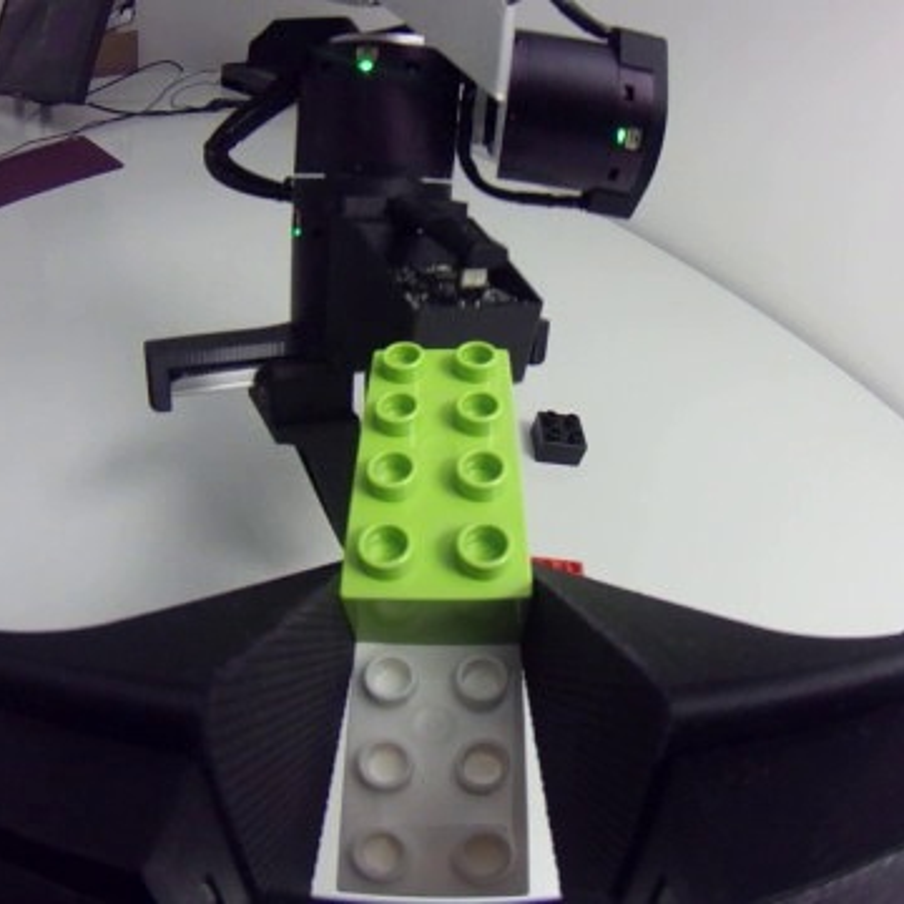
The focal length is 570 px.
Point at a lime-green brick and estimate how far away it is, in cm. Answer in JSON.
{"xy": [435, 578], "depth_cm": 9.5}
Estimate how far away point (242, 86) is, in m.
1.012
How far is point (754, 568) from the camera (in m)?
0.345
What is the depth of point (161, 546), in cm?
28.0
